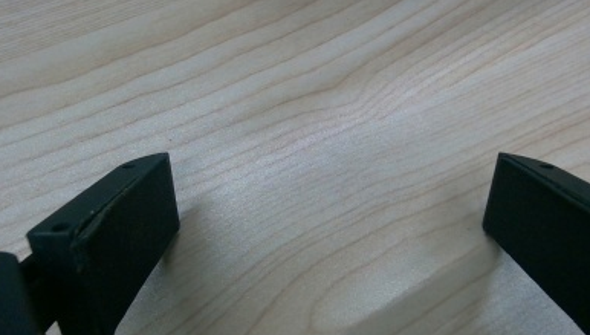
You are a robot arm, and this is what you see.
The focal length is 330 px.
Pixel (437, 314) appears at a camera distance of 8 cm.
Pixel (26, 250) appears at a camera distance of 9 cm.
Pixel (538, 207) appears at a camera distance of 7 cm.
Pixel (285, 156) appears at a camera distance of 10 cm.
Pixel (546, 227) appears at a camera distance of 7 cm.
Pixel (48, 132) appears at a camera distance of 10 cm.
